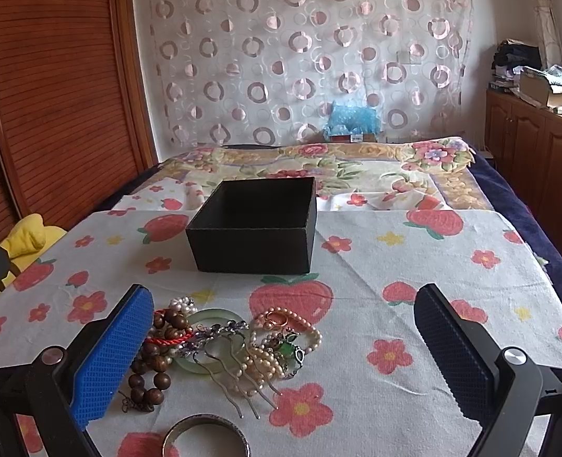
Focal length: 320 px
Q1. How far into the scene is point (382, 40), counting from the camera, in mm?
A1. 1758 mm

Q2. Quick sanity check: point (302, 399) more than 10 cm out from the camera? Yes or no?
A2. yes

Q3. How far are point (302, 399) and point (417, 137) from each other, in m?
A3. 2.141 m

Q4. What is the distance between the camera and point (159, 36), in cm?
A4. 194.1 cm

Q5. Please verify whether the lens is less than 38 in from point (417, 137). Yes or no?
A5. no

